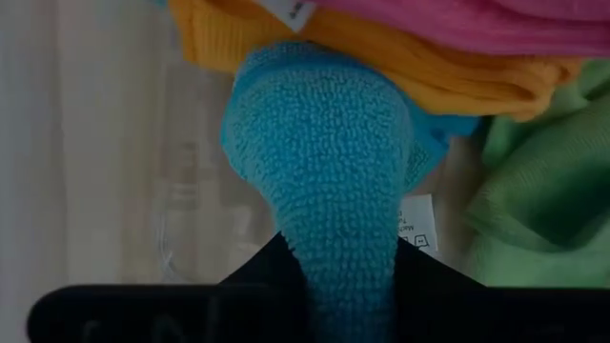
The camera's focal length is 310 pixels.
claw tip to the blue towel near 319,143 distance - 4.6 cm
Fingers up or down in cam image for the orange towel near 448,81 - up
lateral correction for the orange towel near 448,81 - right
